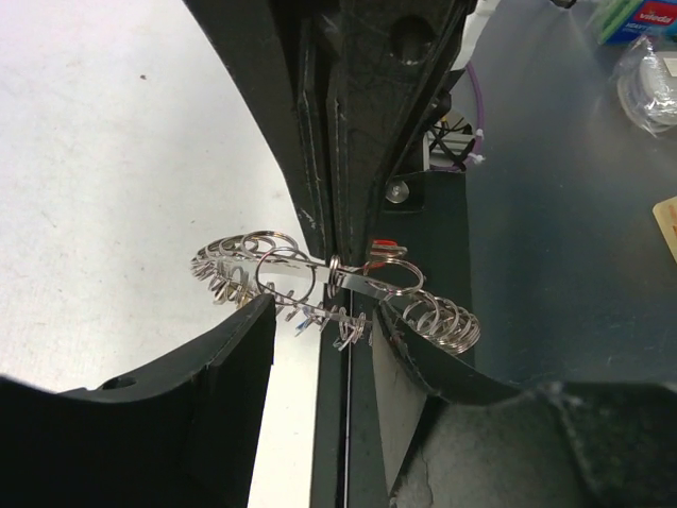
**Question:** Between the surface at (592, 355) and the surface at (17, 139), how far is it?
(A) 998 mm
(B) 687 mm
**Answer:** (B)

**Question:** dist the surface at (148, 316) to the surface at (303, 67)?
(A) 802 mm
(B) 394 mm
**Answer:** (B)

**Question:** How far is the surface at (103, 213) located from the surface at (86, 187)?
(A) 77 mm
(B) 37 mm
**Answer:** (B)

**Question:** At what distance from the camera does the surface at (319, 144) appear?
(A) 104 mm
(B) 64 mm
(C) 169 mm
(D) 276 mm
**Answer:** (A)

